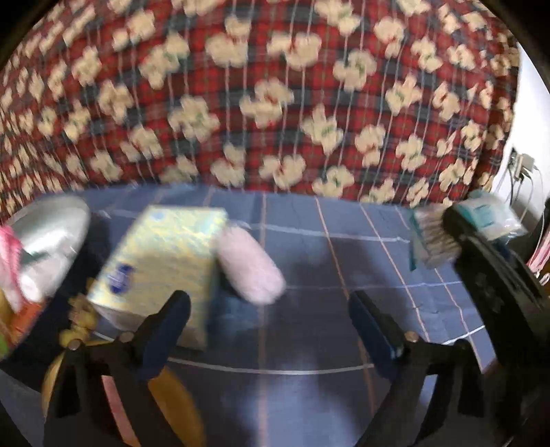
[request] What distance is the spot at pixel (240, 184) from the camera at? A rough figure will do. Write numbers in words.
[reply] Three hundred fifty-nine millimetres
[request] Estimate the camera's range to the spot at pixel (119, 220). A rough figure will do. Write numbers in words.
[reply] Two hundred fifty-five millimetres
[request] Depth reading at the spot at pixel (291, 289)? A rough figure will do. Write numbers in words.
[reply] Two hundred seven millimetres
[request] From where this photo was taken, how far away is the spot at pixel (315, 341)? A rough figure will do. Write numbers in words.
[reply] One hundred sixty-four millimetres
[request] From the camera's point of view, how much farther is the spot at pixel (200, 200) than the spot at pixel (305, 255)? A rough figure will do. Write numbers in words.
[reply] Sixty-three millimetres
